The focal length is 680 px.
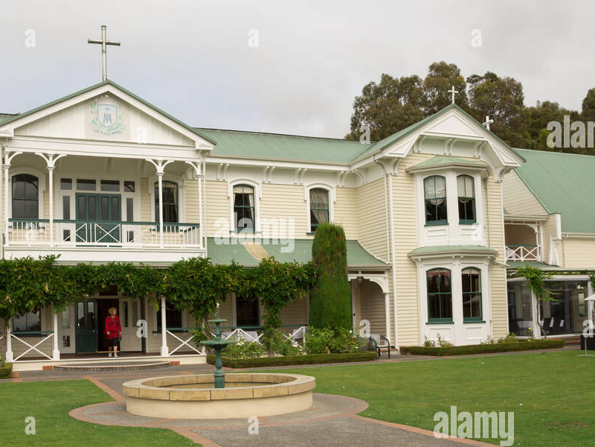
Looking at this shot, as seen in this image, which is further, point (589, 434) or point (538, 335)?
point (538, 335)

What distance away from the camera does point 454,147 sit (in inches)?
1152

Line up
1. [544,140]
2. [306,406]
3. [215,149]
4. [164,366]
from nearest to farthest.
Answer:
1. [306,406]
2. [164,366]
3. [215,149]
4. [544,140]

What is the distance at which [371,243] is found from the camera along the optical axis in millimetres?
28637

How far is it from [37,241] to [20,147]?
10.3ft

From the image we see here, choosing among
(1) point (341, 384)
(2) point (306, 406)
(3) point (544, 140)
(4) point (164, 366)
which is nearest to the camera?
(2) point (306, 406)

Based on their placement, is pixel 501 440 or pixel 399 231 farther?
pixel 399 231

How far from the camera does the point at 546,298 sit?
29.8 metres

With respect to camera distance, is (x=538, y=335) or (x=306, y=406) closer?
(x=306, y=406)

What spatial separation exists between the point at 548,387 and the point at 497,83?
5194 cm

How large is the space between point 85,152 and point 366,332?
1362 centimetres

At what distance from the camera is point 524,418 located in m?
10.5

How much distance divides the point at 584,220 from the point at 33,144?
26.0 meters

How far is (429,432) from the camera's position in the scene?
950 centimetres

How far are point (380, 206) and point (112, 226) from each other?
432 inches

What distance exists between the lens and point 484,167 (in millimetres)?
27926

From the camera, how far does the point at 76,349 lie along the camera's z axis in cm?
2393

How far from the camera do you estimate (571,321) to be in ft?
110

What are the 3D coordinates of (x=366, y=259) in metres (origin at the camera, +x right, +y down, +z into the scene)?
(2.76, 1.47, 27.54)

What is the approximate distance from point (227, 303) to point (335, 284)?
4.64 metres

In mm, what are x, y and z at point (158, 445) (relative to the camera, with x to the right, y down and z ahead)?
(-1791, 2853, 8439)

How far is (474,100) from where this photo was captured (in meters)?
61.5

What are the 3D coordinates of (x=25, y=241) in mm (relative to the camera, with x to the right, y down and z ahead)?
(-9030, 571, 21944)
